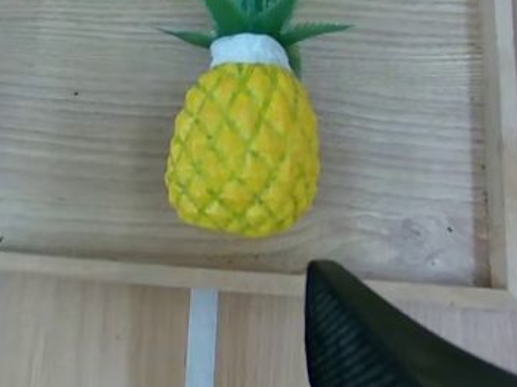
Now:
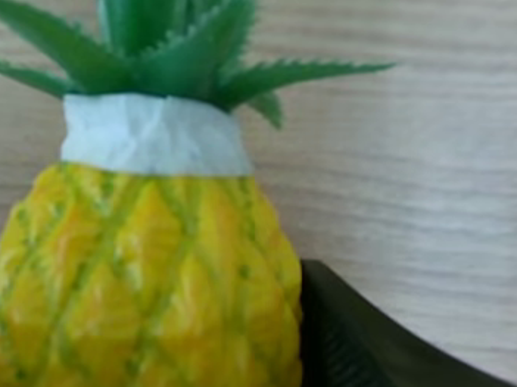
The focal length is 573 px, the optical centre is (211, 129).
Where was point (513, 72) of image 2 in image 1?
[423, 47]
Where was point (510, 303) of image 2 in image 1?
[429, 173]
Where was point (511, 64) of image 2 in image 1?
[422, 43]
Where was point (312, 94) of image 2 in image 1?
[313, 58]
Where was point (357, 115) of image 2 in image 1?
[338, 69]
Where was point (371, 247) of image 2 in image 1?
[349, 141]
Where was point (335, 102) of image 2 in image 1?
[326, 62]
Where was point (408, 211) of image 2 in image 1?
[369, 121]
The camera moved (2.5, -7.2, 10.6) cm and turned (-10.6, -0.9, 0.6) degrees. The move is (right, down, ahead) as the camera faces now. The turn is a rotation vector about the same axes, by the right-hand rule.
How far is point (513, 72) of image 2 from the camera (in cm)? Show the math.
Same point in image 1: (423, 47)
Lens distortion: small
With the camera's turn undone = (423, 47) rotated by (10.6, 0.9, -0.6) degrees = (442, -69)
Shift in y = -69 - 72 = -141 px
Pixels from centre = -69 - 129 = -198 px
Depth = (focal length * move down - pixels from centre * move ahead) / shift = (573 * (-7.2) - (-198) * 10.6) / (-141) = (-4125.6 - (-2098.8)) / (-141) = -2026.8 / (-141) = 14.4 cm
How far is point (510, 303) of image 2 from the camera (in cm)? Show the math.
Same point in image 1: (429, 173)
Lens distortion: small
With the camera's turn undone = (429, 173) rotated by (10.6, 0.9, -0.6) degrees = (440, 64)
Shift in y = 64 - 303 = -239 px
Pixels from centre = 64 - 129 = -65 px
Depth = (focal length * move down - pixels from centre * move ahead) / shift = (573 * (-7.2) - (-65) * 10.6) / (-239) = (-4125.6 - (-689)) / (-239) = -3436.6 / (-239) = 14.4 cm
